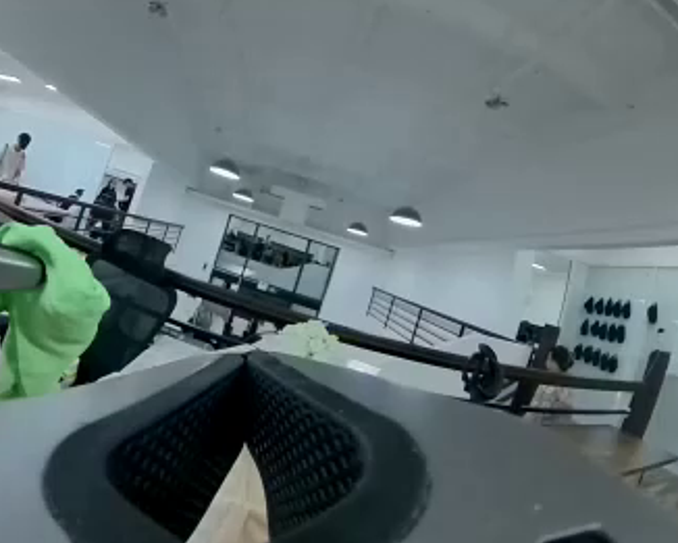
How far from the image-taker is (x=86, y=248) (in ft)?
3.992

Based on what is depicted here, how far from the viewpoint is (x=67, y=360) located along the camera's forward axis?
20.7cm

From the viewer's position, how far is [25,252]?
6.45 inches

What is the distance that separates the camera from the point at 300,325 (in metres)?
0.964

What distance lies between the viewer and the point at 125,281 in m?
1.148

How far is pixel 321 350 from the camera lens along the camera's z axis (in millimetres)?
933

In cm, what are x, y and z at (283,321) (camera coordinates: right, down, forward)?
(-26.2, 25.0, 155.3)

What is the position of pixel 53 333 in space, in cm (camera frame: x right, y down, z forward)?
(-21.7, 6.3, 18.5)

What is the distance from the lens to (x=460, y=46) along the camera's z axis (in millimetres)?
2690

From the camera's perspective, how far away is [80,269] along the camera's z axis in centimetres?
19.4

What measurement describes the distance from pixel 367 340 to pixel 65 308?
5.016 feet

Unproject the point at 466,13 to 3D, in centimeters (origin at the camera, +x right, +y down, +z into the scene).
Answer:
(131.4, -218.6, 226.7)

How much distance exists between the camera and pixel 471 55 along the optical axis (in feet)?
9.088
